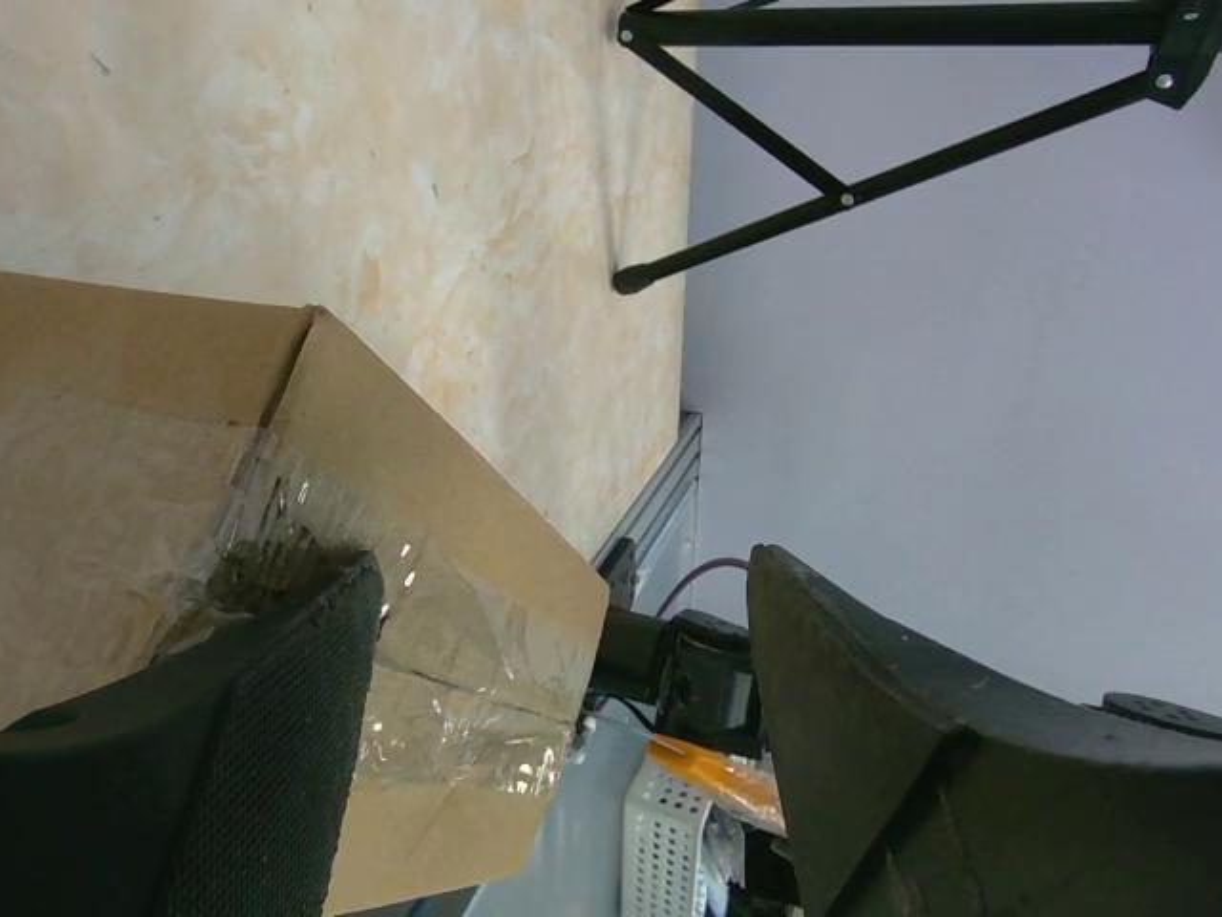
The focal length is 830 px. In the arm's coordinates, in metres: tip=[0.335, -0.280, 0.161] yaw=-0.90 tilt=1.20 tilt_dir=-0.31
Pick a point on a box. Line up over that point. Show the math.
Box: at (41, 438)
Spot straight below the gripper: (427, 537)
Error right in the image ≈ -0.045 m
Error up in the image ≈ 0.027 m
Image right, in the arm's axes = (cos(yaw), sin(yaw)) = (cos(-0.90), sin(-0.90)) = (0.622, -0.783)
Image up, in the arm's axes = (-sin(yaw), cos(yaw)) = (0.783, 0.622)
Move = error right × image right + error up × image up = -0.045 × (0.622, -0.783) + 0.027 × (0.783, 0.622) = (-0.007, 0.052) m
Goal = tip + move = (0.335, -0.280) + (-0.007, 0.052) = (0.328, -0.228) m
Length of the move = √((-0.007)² + 0.052²) = 0.052 m
Already lined up (within 0.02 m)? 0.052 ≥ 0.02, so no
